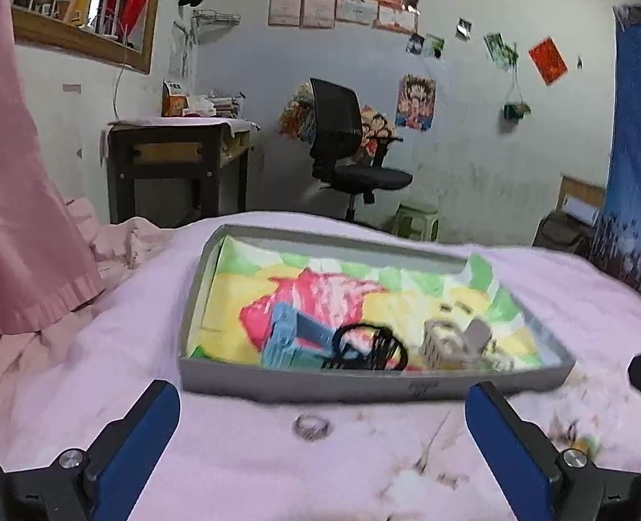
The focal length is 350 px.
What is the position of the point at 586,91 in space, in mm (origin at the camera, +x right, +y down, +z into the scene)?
(2244, -1493, 2095)

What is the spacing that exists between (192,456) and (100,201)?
1.027 m

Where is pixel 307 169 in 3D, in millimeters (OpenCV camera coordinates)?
(-84, -583, 2202)

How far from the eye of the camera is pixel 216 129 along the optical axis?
3.175ft

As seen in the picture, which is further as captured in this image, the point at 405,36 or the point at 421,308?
the point at 405,36

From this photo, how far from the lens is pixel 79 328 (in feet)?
1.452

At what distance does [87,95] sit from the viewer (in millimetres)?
754

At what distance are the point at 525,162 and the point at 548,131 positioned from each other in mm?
358

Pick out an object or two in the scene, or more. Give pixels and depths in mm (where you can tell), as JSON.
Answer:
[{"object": "pink bedspread", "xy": [243, 486], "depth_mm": 140}, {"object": "grey tray", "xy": [374, 390], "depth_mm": 222}, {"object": "ring", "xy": [311, 426]}]

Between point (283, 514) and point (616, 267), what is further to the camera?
point (616, 267)

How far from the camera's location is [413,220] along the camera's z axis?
213.0 centimetres

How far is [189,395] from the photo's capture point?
19.8 cm

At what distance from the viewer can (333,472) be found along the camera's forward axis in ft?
0.517

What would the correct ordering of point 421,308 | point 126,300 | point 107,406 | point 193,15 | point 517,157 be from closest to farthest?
point 107,406 → point 126,300 → point 421,308 → point 193,15 → point 517,157

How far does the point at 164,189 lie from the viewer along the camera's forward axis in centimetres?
134.5

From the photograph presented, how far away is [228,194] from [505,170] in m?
1.976

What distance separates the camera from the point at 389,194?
7.482ft

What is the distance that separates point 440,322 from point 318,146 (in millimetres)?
1625
